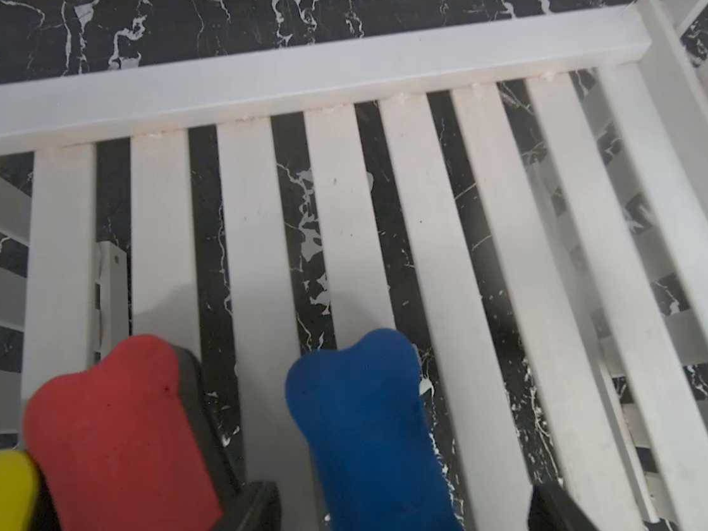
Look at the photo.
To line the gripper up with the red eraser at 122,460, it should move 0.069 m to the left and 0.002 m up.
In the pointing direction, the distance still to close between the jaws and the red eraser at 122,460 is 0.009 m.
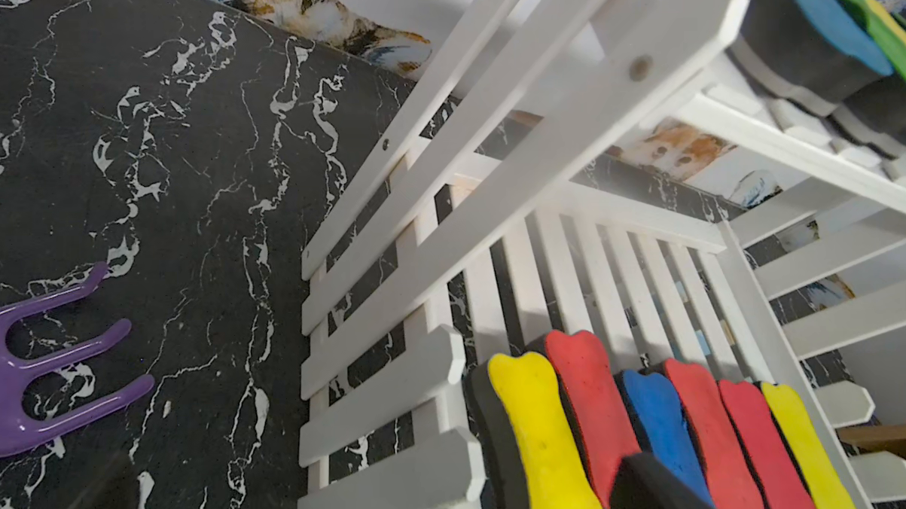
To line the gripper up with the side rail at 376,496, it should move 0.001 m to the left and 0.114 m down.
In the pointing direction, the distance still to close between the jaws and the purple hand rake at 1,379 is 0.125 m.
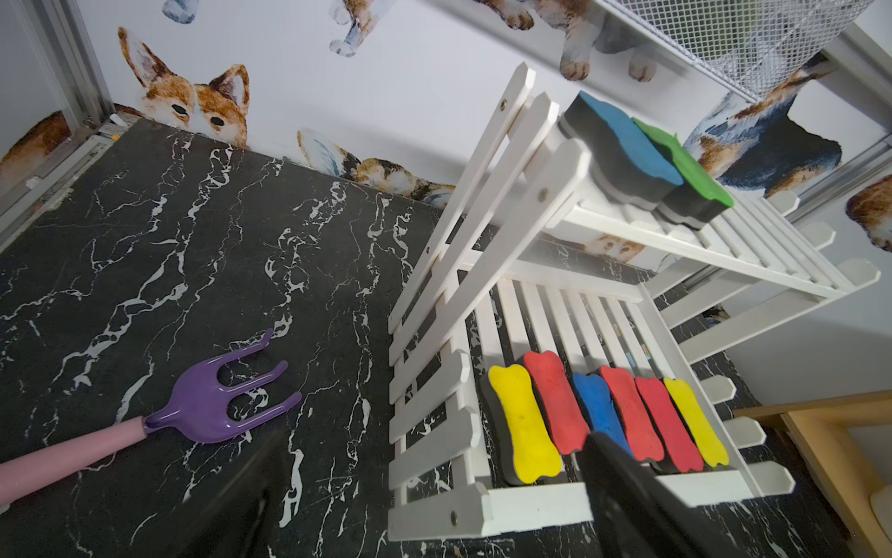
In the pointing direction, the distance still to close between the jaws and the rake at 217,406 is 0.131 m.
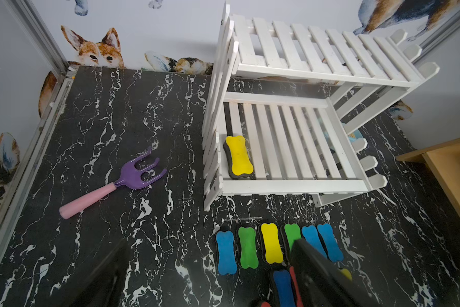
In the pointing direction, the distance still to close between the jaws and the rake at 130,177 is 0.258 m.
